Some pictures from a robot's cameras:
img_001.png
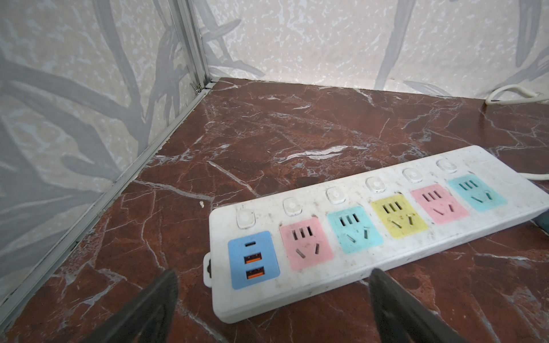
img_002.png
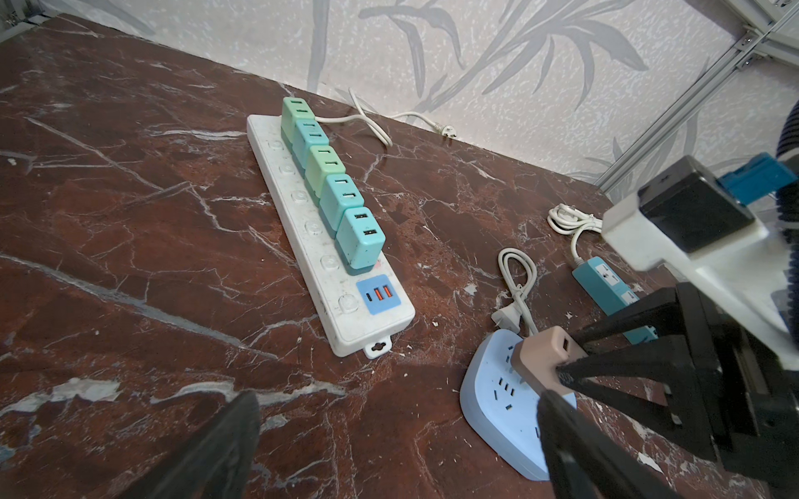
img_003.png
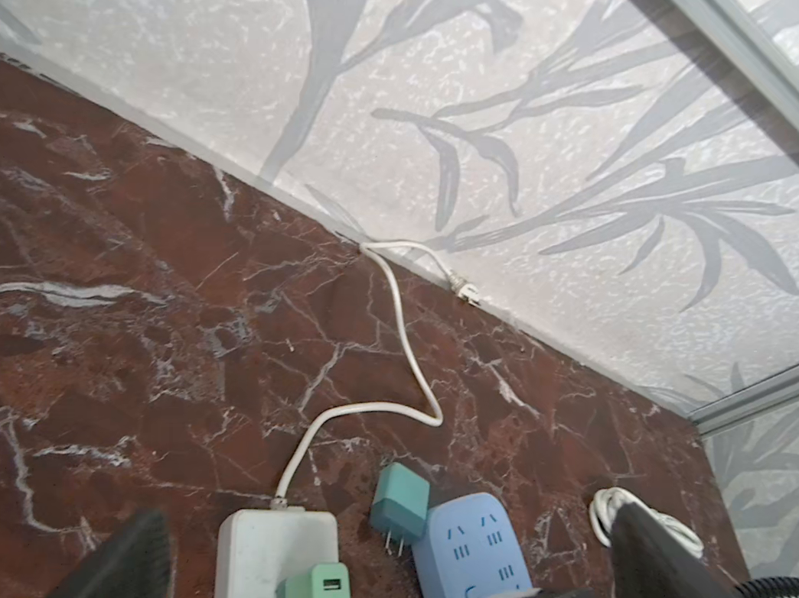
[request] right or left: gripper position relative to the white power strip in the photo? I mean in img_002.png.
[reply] right
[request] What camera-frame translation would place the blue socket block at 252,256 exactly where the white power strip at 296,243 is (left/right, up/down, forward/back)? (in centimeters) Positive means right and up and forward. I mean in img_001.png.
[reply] [3.5, 0.8, 0.5]
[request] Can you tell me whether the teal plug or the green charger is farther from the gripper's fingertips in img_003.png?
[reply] teal plug
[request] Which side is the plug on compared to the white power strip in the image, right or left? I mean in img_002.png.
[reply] right
